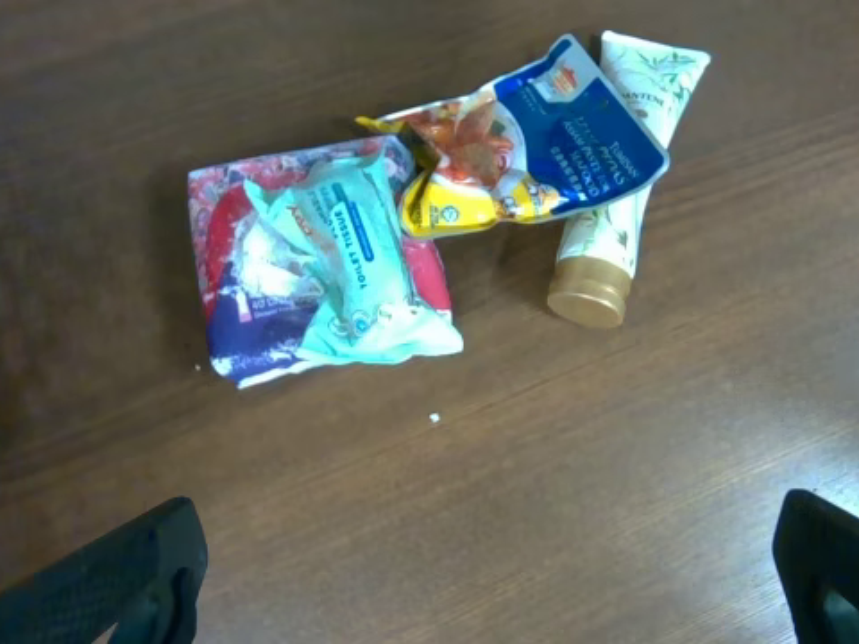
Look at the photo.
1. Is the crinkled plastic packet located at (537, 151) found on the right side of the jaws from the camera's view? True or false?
true
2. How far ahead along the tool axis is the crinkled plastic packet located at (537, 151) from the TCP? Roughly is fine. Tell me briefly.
I'd say 30 centimetres.
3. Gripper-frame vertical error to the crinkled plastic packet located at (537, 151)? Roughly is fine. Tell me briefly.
Offset is 1 centimetre up.
